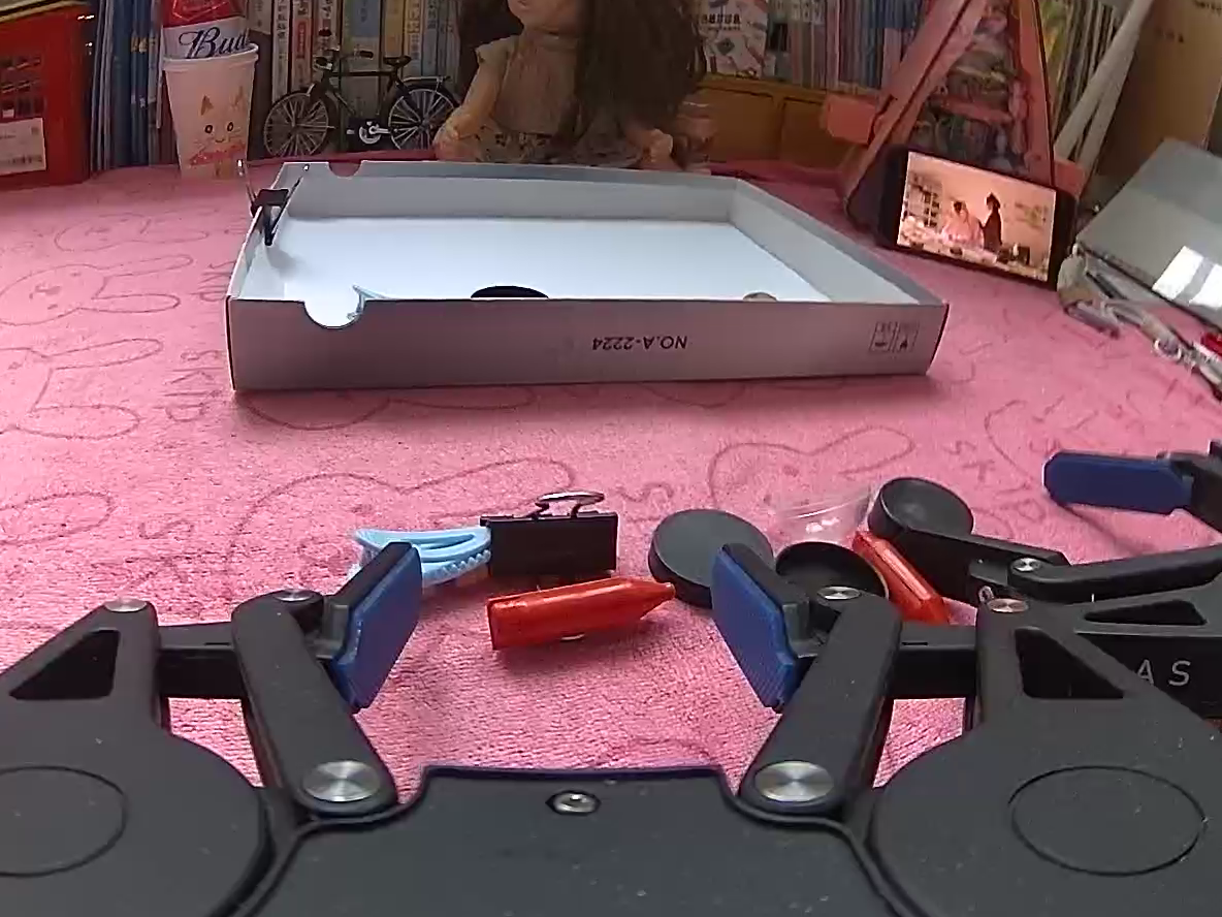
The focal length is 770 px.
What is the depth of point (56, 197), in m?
0.481
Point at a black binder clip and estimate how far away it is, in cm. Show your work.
Position in the image: (540, 543)
Opposite edges: (489, 548), (617, 529)
Apparent size = sqrt((617 - 489)**2 + (548 - 529)**2) = 129 px
Actual size ~ 3.3 cm
Distance = focal length * actual size / apparent size = 770 * 3.3 / 129 = 19.7 cm
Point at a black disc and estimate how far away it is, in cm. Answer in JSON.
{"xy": [689, 539], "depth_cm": 20.5}
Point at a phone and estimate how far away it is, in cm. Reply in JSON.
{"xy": [919, 203], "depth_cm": 52.9}
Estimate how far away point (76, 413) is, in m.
0.234
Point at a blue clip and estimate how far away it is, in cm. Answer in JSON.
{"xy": [449, 552], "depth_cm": 18.4}
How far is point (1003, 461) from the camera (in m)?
0.275
